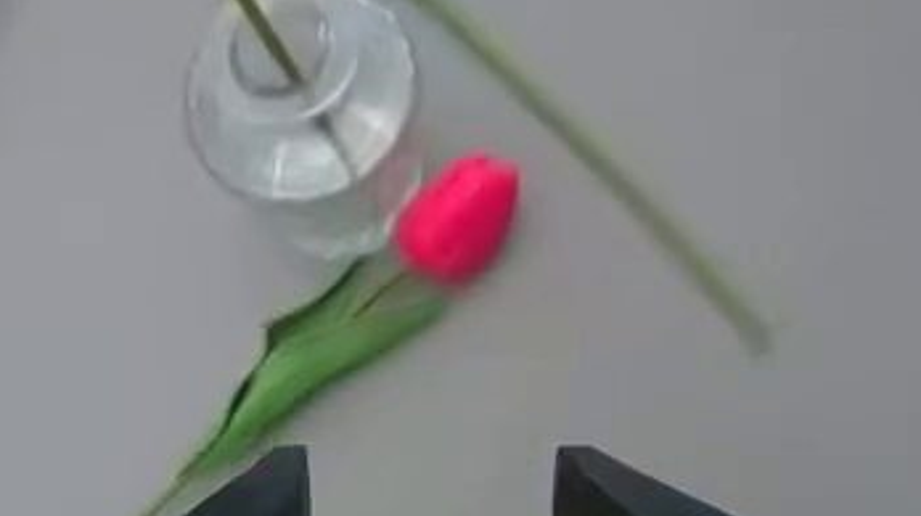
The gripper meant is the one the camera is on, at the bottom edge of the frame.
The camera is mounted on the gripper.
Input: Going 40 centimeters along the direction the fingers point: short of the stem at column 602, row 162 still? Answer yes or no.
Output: No
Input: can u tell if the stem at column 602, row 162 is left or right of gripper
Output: Right
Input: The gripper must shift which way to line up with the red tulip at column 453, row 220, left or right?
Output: Right
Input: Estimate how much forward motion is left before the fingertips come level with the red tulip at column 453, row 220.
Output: Approximately 0.189 meters
